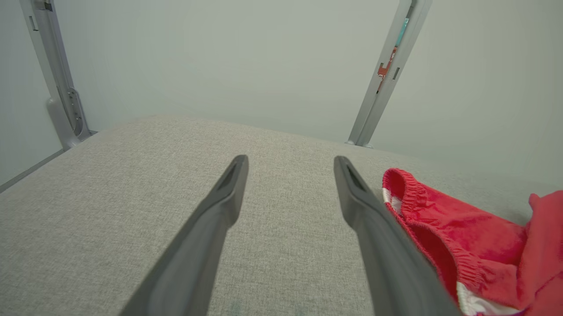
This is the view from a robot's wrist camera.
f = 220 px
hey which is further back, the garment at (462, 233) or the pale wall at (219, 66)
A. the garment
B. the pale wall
B
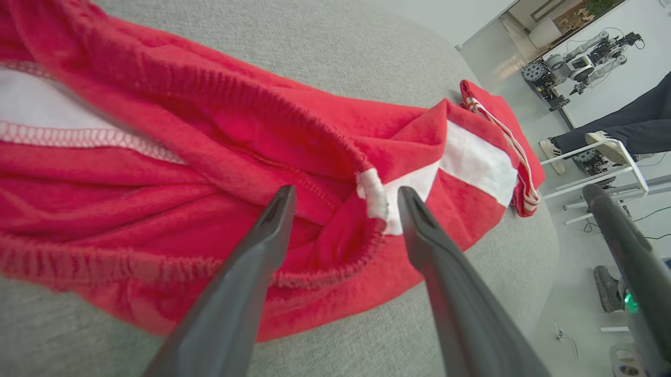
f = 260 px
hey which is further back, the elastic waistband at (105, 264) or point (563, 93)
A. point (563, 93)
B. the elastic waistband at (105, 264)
A
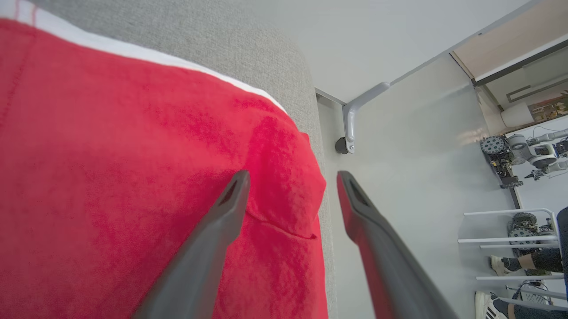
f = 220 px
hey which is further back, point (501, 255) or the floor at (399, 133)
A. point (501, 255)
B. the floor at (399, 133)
A
